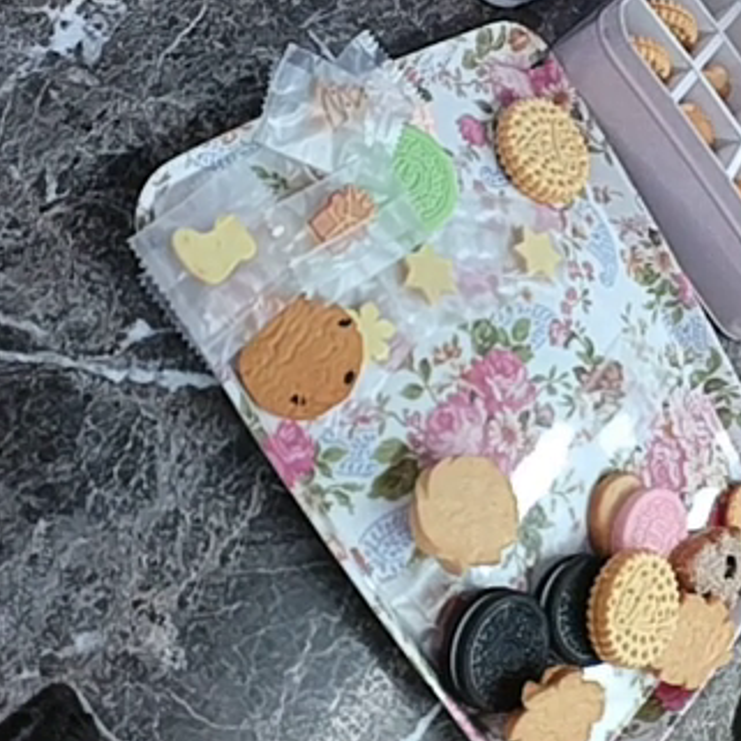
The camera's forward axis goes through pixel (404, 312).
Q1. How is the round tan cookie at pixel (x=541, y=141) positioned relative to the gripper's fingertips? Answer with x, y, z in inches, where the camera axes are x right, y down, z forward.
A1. (2.2, -5.0, 9.5)

